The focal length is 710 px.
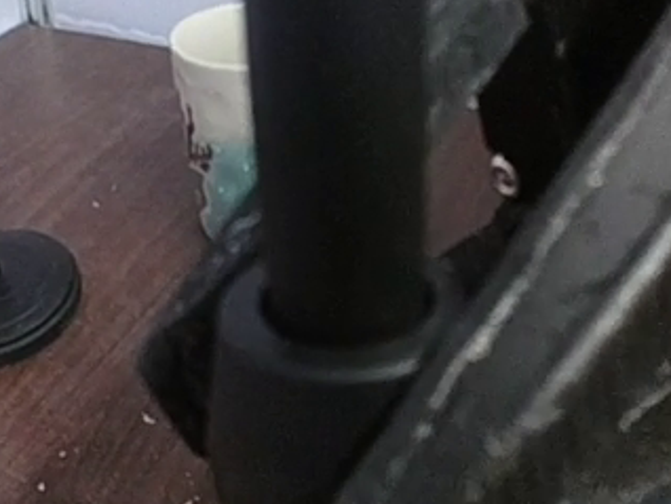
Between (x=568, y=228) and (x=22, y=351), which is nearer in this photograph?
(x=568, y=228)

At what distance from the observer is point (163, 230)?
1.551 ft

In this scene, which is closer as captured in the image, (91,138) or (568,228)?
(568,228)

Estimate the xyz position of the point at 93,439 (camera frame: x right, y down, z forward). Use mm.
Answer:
(-125, 97, 344)

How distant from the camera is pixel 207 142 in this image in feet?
1.31

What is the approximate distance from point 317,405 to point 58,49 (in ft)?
2.45

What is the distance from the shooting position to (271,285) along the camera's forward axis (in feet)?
0.17

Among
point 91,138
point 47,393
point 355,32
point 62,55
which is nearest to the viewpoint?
point 355,32

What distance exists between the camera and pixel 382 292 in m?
0.05

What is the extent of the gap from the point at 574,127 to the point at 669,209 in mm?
53

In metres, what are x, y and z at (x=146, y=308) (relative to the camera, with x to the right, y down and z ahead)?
(-0.113, 0.035, 0.417)

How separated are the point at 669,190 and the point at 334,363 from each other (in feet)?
0.08

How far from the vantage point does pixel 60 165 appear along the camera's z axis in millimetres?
531

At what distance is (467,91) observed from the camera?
0.07 m

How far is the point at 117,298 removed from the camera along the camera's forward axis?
0.42 metres

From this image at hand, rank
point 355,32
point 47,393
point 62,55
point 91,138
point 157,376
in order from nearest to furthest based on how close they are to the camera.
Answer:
point 355,32, point 157,376, point 47,393, point 91,138, point 62,55

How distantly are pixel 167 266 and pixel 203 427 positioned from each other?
38.9cm

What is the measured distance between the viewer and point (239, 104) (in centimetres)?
37.5

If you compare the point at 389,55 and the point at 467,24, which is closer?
the point at 389,55

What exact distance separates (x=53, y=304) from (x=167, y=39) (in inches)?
18.52

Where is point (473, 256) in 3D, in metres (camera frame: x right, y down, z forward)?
(0.020, 0.001, 0.101)

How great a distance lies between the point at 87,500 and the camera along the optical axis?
317mm
